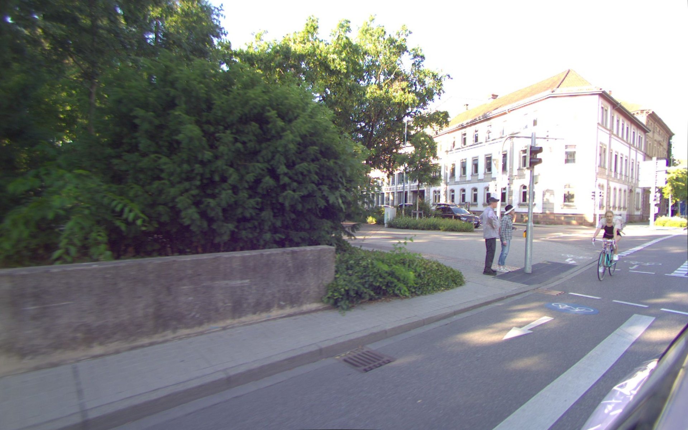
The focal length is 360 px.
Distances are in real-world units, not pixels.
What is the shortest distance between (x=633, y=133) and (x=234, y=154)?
2090 inches

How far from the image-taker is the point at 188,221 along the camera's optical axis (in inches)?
176

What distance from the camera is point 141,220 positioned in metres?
4.07

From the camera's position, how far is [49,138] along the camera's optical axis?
6.20 metres

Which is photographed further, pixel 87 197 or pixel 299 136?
pixel 299 136

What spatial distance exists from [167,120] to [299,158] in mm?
1932

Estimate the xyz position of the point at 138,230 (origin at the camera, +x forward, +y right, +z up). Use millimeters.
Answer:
(4834, -2730, -256)

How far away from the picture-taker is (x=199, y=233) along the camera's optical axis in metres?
4.90

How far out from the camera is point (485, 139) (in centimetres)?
4362

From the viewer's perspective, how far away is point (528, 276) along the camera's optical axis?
26.9 feet

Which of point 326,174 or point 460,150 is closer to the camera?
point 326,174

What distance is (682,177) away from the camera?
4372cm

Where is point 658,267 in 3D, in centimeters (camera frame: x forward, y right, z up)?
(967, 867, -147)

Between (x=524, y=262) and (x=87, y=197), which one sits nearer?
(x=87, y=197)

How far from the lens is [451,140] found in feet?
167

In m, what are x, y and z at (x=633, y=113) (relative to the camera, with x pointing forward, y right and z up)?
(40.44, 33.47, 10.63)

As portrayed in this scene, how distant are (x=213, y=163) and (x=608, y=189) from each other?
41.9 meters

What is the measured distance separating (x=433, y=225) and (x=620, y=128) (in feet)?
104

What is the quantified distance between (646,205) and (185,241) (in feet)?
202

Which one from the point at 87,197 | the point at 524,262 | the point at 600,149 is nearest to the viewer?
the point at 87,197

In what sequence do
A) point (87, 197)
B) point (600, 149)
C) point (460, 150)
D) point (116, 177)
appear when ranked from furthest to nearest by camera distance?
1. point (460, 150)
2. point (600, 149)
3. point (116, 177)
4. point (87, 197)

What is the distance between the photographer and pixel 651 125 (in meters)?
46.7

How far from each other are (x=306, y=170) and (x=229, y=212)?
127 cm
